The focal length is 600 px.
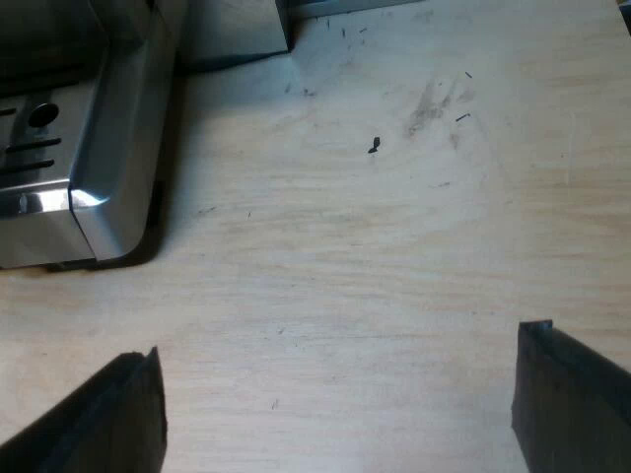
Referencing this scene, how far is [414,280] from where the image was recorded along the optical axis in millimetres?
311

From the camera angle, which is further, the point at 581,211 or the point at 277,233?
the point at 277,233

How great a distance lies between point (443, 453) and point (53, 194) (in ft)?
0.751

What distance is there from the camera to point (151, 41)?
0.386 m

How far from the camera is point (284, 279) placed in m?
0.326

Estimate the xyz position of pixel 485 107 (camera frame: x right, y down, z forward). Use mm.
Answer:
(98, -85, 367)

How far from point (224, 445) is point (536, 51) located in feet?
0.984

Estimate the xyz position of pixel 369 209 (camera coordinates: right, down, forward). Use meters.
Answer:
(0.025, -0.021, 0.342)

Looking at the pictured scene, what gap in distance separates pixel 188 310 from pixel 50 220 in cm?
8.4

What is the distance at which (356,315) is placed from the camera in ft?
1.005

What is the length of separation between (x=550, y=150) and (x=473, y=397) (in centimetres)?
15.2

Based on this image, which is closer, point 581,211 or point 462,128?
point 581,211

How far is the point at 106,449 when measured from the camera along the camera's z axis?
3.22 inches

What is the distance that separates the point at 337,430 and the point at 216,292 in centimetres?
10.3

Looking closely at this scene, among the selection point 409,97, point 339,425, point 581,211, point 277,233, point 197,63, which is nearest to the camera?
point 339,425

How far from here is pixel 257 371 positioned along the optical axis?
0.300 metres

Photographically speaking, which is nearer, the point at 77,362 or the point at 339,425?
the point at 339,425

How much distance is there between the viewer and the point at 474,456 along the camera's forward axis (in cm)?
26.0

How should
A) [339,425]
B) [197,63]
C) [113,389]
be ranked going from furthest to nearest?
[197,63] → [339,425] → [113,389]

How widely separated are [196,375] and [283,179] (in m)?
0.128

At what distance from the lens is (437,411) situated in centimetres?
27.3

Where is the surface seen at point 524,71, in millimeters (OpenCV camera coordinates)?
(124, -109, 377)

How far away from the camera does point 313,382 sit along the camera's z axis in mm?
291
